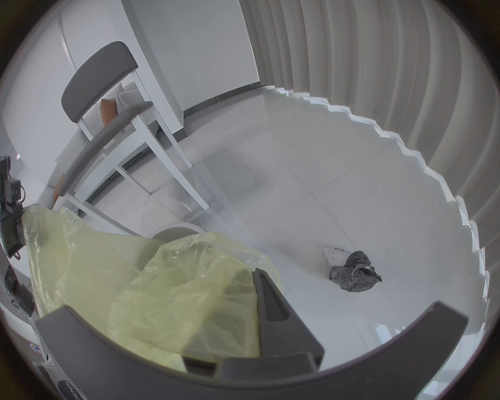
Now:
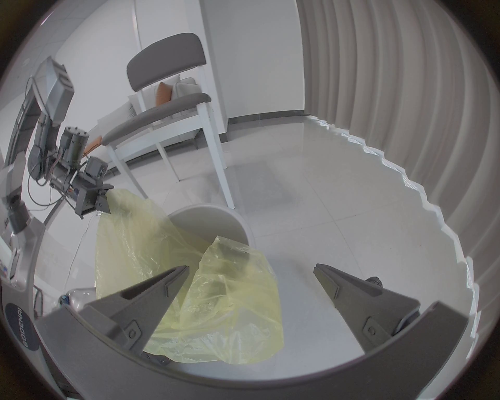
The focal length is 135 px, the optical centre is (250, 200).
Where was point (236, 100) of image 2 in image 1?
[186, 90]
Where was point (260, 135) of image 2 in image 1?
[219, 120]
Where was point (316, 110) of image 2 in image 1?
[272, 79]
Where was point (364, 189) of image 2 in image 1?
[336, 151]
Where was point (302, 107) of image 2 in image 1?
[257, 79]
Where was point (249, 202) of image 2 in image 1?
[222, 196]
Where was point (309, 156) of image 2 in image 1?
[273, 129]
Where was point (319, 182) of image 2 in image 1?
[288, 155]
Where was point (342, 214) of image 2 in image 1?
[318, 183]
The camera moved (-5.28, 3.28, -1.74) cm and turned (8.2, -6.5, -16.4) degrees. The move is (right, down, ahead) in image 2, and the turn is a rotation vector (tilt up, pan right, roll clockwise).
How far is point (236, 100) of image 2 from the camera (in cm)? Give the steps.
Same point in image 1: (186, 90)
Lens distortion: too large to triangulate
Depth by eye ≈ 156.9 cm
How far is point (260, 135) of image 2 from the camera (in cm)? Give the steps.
Same point in image 1: (219, 120)
Lens distortion: too large to triangulate
Depth by eye ≈ 127.3 cm
